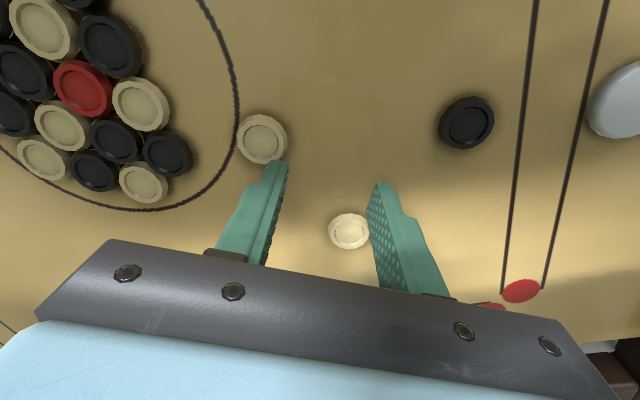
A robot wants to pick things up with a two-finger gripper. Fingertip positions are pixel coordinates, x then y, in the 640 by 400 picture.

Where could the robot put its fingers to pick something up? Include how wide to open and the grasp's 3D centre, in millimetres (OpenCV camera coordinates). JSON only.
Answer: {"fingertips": [[430, 157], [499, 80]], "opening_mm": 53, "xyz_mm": [83, -45, 165]}

